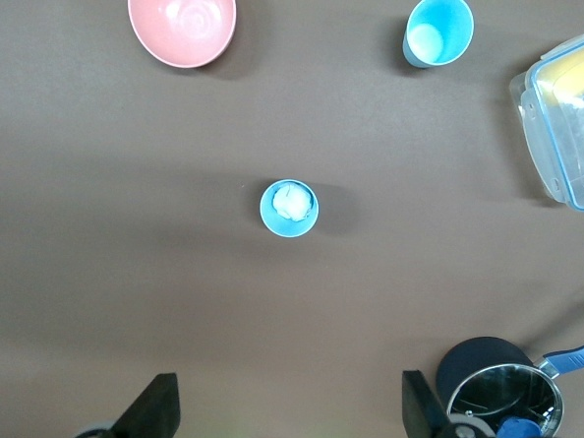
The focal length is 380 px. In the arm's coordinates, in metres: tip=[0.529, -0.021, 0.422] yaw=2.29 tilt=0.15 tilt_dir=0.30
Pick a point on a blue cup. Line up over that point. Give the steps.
Blue cup: at (282, 225)
Spot straight below the gripper: (323, 207)
Offset right in the image: about -0.056 m
Offset up in the image: about -0.018 m
Image right, in the arm's axes = (cos(yaw), sin(yaw)) = (cos(2.29), sin(2.29)) = (-0.659, 0.752)
Image up, in the arm's axes = (-sin(yaw), cos(yaw)) = (-0.752, -0.659)
Move = offset right * image right + offset up * image up = -0.056 * (-0.659, 0.752) + (-0.018) * (-0.752, -0.659) = (0.050, -0.030) m
Goal = tip + move = (0.529, -0.021) + (0.050, -0.030) = (0.579, -0.051) m
Length of the move = sqrt(0.050^2 + (-0.030)^2) = 0.058 m
Already lined up (within 0.02 m)? 0.058 >= 0.02, so no
